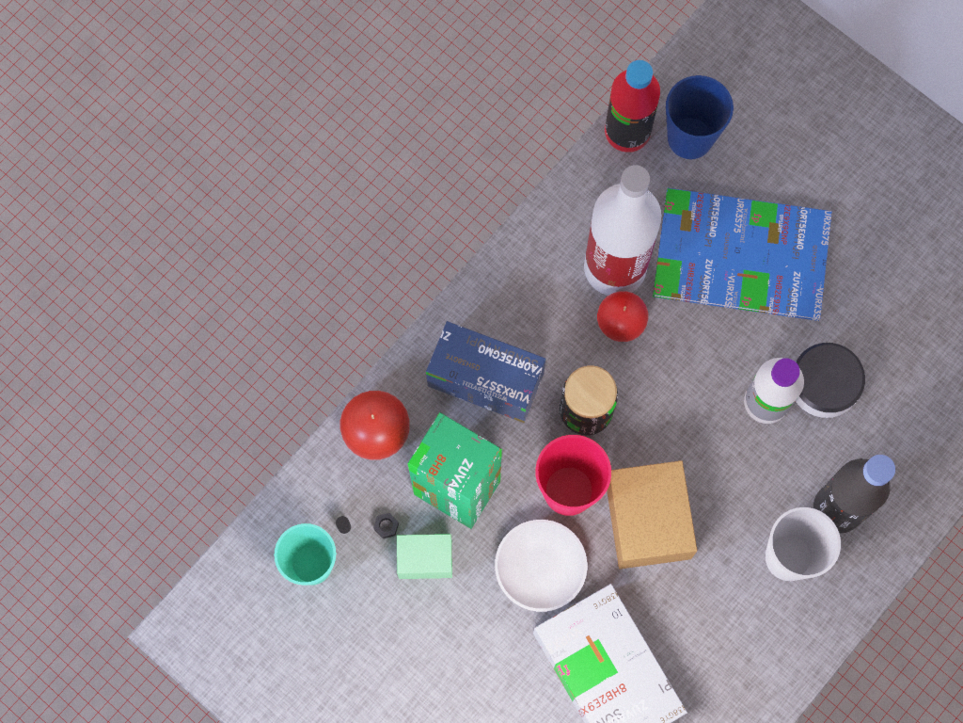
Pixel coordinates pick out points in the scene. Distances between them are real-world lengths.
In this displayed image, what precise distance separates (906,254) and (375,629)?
0.78 m

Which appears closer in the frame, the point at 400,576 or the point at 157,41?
the point at 400,576

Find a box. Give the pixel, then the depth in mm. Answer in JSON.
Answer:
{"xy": [485, 372], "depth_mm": 2074}

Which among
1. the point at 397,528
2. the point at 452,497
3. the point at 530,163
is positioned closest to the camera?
the point at 452,497

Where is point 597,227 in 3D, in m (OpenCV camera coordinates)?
(0.128, -0.148, 1.997)

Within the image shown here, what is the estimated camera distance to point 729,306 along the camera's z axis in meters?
2.17

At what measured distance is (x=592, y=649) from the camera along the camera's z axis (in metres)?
2.00

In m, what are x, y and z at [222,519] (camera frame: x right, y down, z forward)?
(-0.417, 0.253, 2.904)

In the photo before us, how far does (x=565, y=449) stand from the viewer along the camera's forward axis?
205.3 cm

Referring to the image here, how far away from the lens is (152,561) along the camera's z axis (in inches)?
113.66

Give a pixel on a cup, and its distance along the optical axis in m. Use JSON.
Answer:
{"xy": [573, 473], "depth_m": 2.114}

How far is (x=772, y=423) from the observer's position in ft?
7.00

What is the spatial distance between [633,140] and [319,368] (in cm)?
94.6

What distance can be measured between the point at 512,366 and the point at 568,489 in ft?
0.53

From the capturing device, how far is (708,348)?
7.077ft

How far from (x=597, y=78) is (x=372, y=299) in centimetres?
54.9

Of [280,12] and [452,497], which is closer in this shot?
[452,497]

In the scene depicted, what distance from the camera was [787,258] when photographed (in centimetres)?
217.5

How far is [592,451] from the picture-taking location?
6.675 ft
